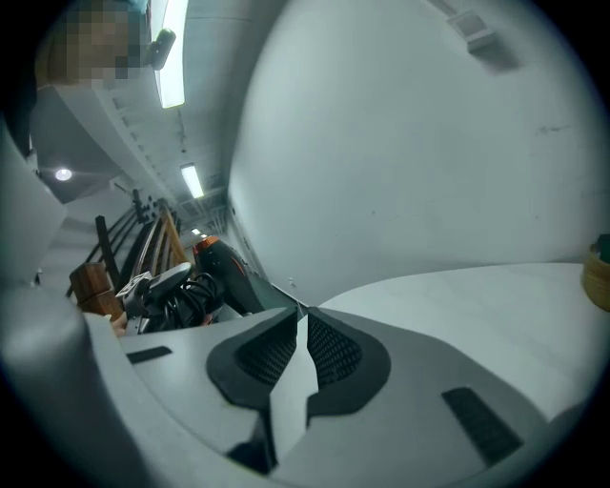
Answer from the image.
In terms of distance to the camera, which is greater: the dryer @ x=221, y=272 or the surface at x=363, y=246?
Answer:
The surface at x=363, y=246
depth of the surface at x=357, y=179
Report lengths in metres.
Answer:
Roughly 0.51 metres
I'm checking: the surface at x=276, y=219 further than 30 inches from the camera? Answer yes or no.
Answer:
Yes
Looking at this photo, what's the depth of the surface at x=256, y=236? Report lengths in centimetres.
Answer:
Roughly 211 centimetres
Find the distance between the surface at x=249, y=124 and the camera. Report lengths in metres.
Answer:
Roughly 1.00 metres
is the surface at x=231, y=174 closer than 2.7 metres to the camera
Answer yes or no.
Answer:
Yes
